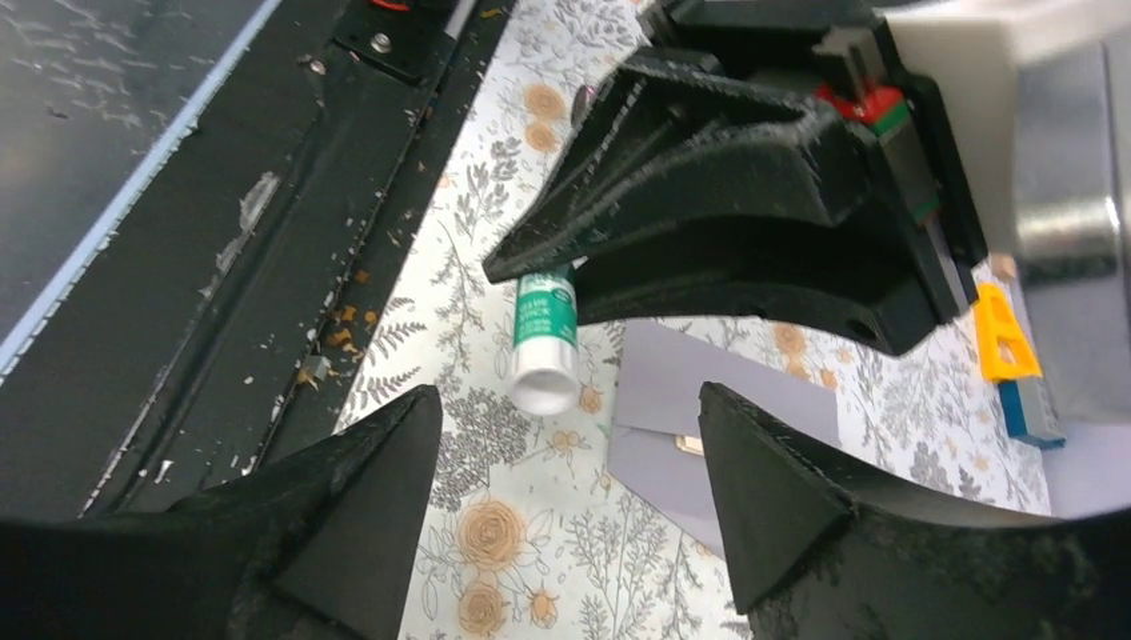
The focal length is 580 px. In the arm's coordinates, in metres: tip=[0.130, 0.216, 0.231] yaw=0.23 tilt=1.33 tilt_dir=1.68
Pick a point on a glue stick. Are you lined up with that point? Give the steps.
Glue stick: pixel (543, 366)
Where the gripper would land if lowered straight down: (559, 403)
Offset right in the image: about -0.008 m
Offset up in the image: about 0.007 m
Image right, in the arm's axes = (cos(yaw), sin(yaw)) = (cos(0.23), sin(0.23)) = (0.974, 0.228)
Image up, in the arm's axes = (-sin(yaw), cos(yaw)) = (-0.228, 0.974)
Move = offset right * image right + offset up * image up = -0.008 * (0.974, 0.228) + 0.007 * (-0.228, 0.974) = (-0.009, 0.005) m
Goal = tip + move = (0.130, 0.216) + (-0.009, 0.005) = (0.121, 0.221) m
Distance to move = sqrt((-0.009)^2 + 0.005^2) = 0.010 m
Lined up (within 0.02 m)? 0.010 < 0.02, so yes
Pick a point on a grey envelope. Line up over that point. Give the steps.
Grey envelope: pixel (670, 360)
Where the gripper would land if lowered straight down: (559, 403)
Offset right in the image: about 0.192 m
Offset up in the image: about 0.118 m
Image right, in the arm's axes = (cos(yaw), sin(yaw)) = (cos(0.23), sin(0.23)) = (0.974, 0.228)
Image up, in the arm's axes = (-sin(yaw), cos(yaw)) = (-0.228, 0.974)
Move = offset right * image right + offset up * image up = 0.192 * (0.974, 0.228) + 0.118 * (-0.228, 0.974) = (0.160, 0.159) m
Goal = tip + move = (0.130, 0.216) + (0.160, 0.159) = (0.290, 0.375) m
Distance to move = sqrt(0.160^2 + 0.159^2) = 0.226 m
Lined up before moving (within 0.02 m)? 0.226 >= 0.02, so no
